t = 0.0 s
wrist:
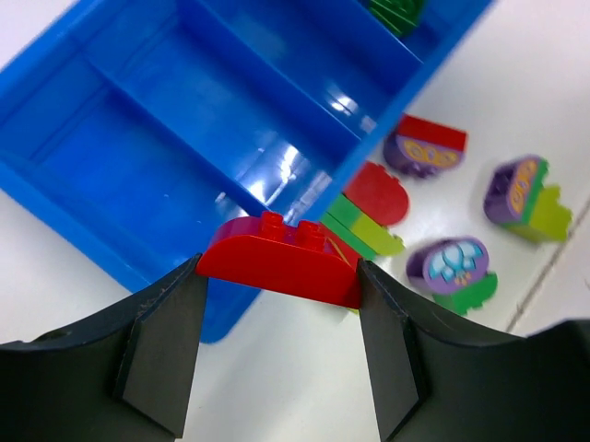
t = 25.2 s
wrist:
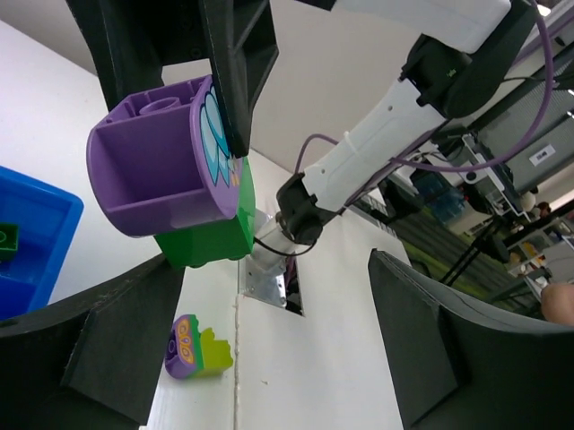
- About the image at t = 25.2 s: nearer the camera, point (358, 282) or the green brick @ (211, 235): The green brick @ (211, 235).
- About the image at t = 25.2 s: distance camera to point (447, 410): 3.1 in.
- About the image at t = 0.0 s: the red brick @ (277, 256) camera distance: 5.1 in.
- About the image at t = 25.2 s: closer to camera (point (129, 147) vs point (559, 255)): Point (129, 147).
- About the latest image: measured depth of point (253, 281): 21.6 in.
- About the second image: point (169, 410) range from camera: 14.1 in.
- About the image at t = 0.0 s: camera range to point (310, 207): 9.2 in.
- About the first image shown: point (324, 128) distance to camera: 11.0 in.
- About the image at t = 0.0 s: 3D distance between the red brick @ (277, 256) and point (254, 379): 8.1 in.
